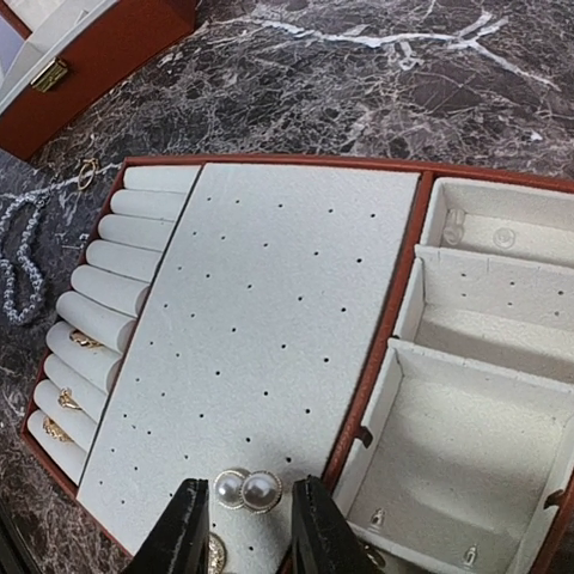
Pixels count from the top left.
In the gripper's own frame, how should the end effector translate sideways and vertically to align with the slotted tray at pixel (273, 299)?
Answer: Right 6mm, then up 31mm.
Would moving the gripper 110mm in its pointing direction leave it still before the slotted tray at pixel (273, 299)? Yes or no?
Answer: No.
